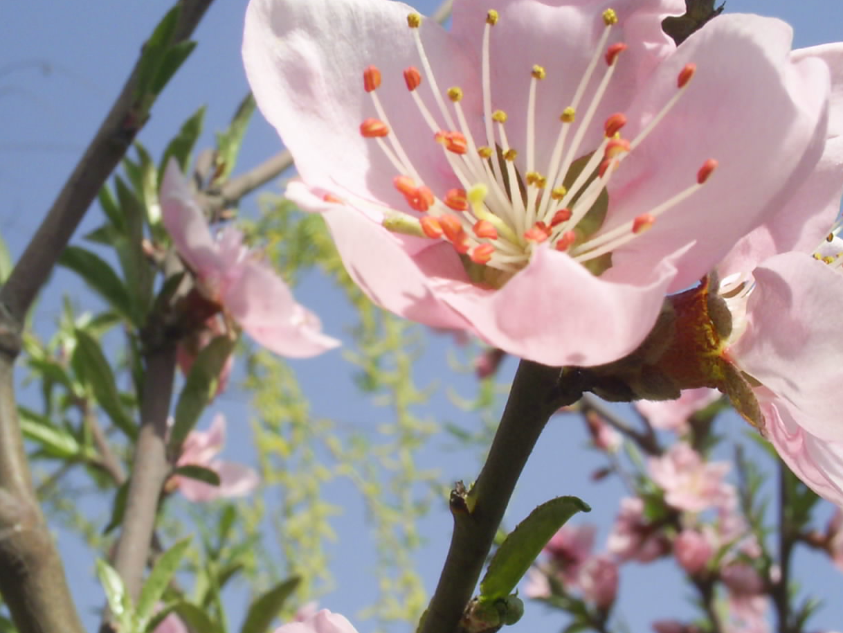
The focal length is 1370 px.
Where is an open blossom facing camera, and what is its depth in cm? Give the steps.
Pixel: (536, 136)
Endpoints: (268, 119), (817, 149)
Size in the image = sqrt((817 - 268)^2 + (149 - 119)^2) = 550 px
True size: about 4.0 cm
Distance from the camera = focal length * true size / size in the image = 1370 * 4.0 / 550 = 10.0 cm
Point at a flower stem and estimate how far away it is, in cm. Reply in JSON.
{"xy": [473, 543], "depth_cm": 9.0}
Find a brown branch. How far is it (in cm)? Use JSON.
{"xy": [131, 99], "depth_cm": 15.7}
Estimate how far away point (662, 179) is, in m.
0.097
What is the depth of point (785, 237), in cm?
9.7
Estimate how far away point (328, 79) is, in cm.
10.2
